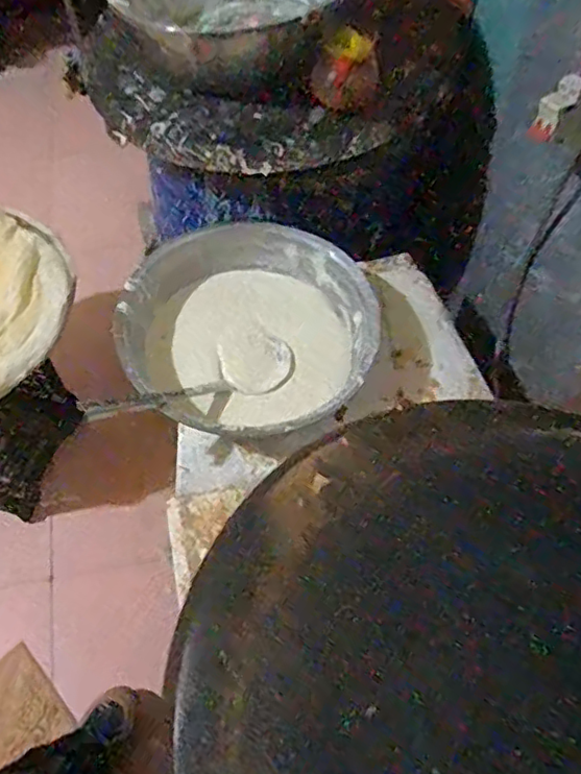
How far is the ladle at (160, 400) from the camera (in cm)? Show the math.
Endpoints: (86, 421), (285, 343)
True size ≈ 30.5 cm
Size in pixels = √((285 − 86)² + (421 − 343)²) = 214 px
Focal length ≈ 620 px
Distance from the camera = focal length × true size / size in pixels = 620 × 30.5 / 214 = 88.4 cm
